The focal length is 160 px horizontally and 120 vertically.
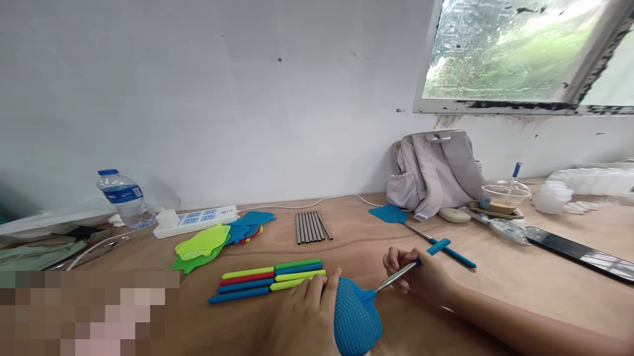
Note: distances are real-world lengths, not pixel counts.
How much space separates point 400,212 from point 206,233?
1.938 ft

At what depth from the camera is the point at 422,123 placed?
62.9 cm

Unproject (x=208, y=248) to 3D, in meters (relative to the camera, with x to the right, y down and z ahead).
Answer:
(-0.266, 0.215, 0.370)

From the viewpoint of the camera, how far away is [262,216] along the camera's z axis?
0.525m

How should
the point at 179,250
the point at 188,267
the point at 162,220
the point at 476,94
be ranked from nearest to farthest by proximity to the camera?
1. the point at 188,267
2. the point at 179,250
3. the point at 162,220
4. the point at 476,94

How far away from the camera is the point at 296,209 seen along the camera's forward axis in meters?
0.568

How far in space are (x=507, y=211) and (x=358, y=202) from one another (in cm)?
42.7

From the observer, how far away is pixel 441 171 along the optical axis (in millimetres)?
564

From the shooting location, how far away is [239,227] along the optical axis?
17.61 inches

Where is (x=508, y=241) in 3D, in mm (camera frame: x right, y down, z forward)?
(468, 205, 396)

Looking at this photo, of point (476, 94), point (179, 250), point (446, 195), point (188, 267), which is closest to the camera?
point (188, 267)

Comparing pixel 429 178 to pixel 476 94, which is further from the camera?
pixel 476 94

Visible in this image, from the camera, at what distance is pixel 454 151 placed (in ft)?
1.789

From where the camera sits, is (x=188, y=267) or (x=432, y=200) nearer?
(x=188, y=267)

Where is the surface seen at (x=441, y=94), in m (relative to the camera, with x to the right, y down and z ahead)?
(0.490, -0.459, 0.647)

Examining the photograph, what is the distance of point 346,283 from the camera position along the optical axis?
239mm

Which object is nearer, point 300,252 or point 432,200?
point 300,252

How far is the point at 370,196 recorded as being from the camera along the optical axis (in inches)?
26.69

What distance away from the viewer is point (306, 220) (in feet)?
1.622

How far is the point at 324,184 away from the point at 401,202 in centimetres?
29.7

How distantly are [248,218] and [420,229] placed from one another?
0.519 metres

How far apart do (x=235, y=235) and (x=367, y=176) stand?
542mm

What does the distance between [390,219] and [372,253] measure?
175mm
